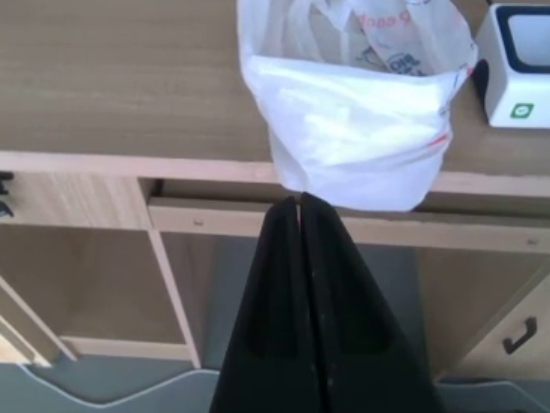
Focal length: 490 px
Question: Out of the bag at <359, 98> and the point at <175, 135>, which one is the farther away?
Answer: the point at <175, 135>

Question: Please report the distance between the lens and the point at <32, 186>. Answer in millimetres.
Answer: 524 millimetres

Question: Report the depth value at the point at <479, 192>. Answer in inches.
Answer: 19.3 inches

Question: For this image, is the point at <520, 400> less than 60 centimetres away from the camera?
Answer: no

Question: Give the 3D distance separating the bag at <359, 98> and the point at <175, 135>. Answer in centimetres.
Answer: 19.0 centimetres

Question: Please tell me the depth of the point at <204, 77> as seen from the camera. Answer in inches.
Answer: 21.2 inches

